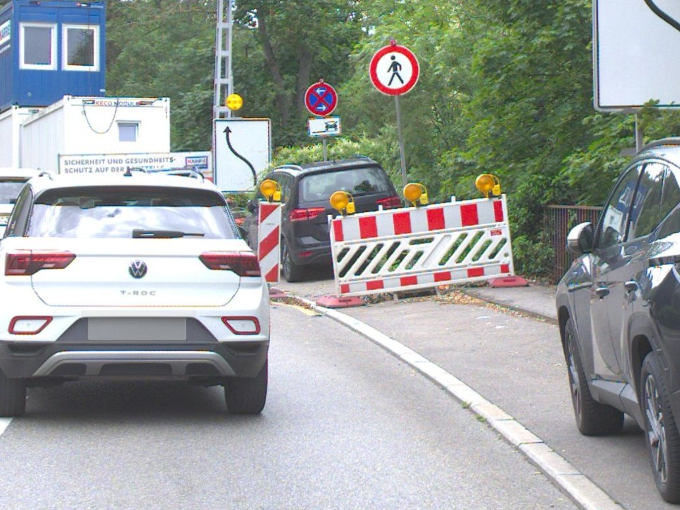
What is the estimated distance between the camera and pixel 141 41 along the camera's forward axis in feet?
226

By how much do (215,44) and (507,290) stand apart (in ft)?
103

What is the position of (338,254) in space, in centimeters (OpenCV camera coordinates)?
(-2, -1, 3172)

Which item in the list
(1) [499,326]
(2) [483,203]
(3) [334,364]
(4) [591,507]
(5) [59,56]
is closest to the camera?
(4) [591,507]

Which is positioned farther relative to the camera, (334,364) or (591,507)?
(334,364)

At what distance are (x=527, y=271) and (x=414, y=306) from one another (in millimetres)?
3576

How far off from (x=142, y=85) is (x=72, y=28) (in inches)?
103

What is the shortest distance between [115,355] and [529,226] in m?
14.4

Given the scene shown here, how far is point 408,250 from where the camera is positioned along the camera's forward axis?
32.0m

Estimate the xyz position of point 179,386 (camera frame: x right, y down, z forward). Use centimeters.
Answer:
(-96, 78, 1355)

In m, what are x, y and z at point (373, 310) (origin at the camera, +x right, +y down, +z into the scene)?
(0.38, 0.63, 25.86)

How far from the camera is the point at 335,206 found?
3174 cm

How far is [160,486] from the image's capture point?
37.1 ft

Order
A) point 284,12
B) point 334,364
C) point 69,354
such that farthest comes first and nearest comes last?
1. point 284,12
2. point 334,364
3. point 69,354

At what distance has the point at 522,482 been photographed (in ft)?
38.0

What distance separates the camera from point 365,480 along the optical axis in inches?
453

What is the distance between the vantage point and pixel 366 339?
22.2 metres

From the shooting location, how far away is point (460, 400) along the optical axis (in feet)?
52.5

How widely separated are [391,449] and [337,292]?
1639 cm

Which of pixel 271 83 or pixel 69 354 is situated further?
pixel 271 83

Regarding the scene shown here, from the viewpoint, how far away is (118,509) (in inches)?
419

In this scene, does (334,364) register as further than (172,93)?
No

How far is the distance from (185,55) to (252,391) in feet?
151
